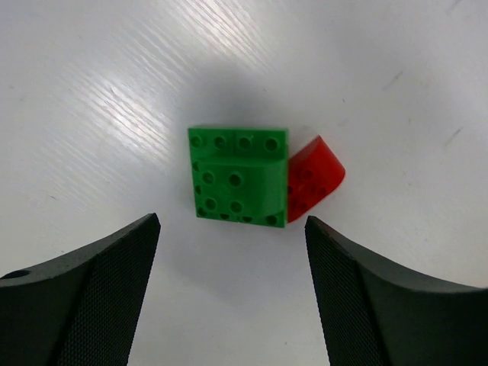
Prompt: Starting at the red lego at [316, 171] in the picture, which horizontal direction leads away from the green lego at [239, 164], right or left?
Response: right

Prompt: If the robot pushed the green lego at [239, 164] sideways toward the red lego at [316, 171], would it push to the right or left, as seen by the camera?
Response: right

